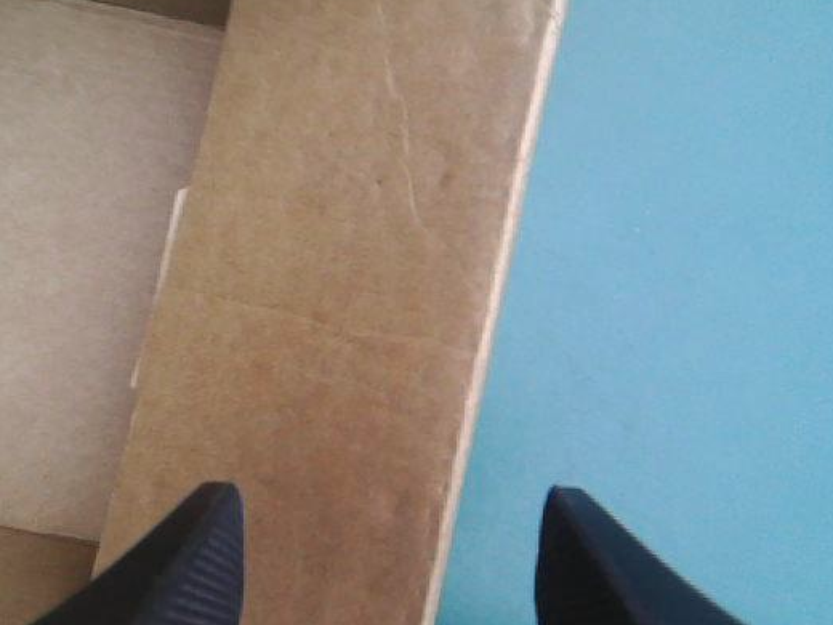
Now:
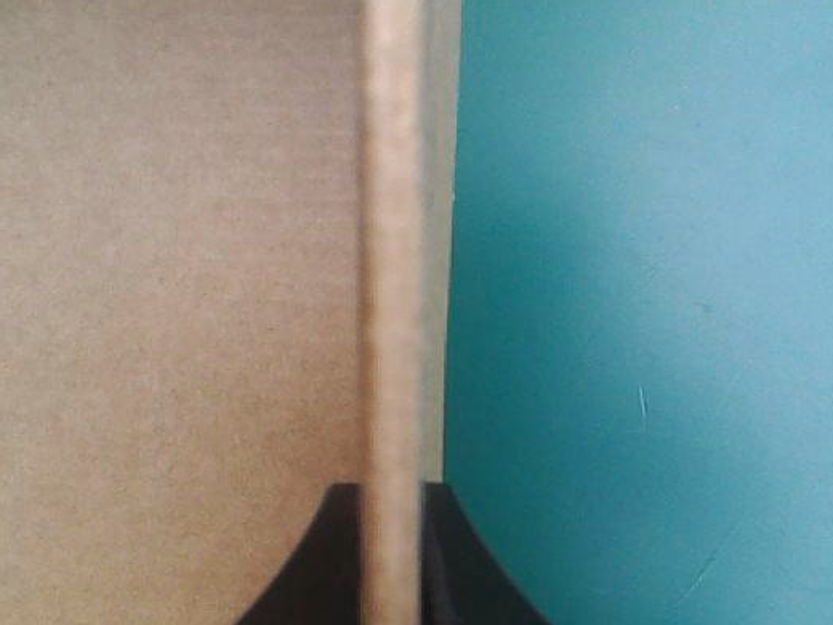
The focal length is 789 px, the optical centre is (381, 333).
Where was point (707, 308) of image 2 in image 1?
[629, 428]
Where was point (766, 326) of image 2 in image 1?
[675, 454]
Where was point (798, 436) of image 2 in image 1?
[683, 560]
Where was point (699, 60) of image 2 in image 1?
[664, 192]
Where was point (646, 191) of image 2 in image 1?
[596, 305]
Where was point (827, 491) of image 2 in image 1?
hidden
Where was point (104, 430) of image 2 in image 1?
hidden
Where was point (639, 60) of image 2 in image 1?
[612, 175]
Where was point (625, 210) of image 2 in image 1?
[574, 319]
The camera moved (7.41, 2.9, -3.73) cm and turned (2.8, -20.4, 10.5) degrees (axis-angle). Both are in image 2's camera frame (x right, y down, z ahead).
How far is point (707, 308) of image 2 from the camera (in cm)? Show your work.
In image 1: (629, 428)
Lens distortion: small
With the camera's turn undone = (629, 428) rotated by (-2.8, 20.4, -10.5) degrees = (1017, 405)
Disparity in x = 1017 - 707 = 310 px
Pixels from centre = 1017 - 381 = 636 px
Depth = (focal length * move right - pixels from centre * move ahead) / disparity = (789 * 7.41 - 636 * (-3.73)) / 310 = (5846.49 - (-2372.28)) / 310 = 8218.77 / 310 = 26.5 cm
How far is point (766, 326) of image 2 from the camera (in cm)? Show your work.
In image 1: (675, 454)
Lens distortion: small
With the camera's turn undone = (675, 454) rotated by (-2.8, 20.4, -10.5) degrees = (1094, 428)
Disparity in x = 1094 - 766 = 328 px
Pixels from centre = 1094 - 381 = 713 px
Depth = (focal length * move right - pixels from centre * move ahead) / disparity = (789 * 7.41 - 713 * (-3.73)) / 328 = (5846.49 - (-2659.49)) / 328 = 8505.98 / 328 = 25.9 cm
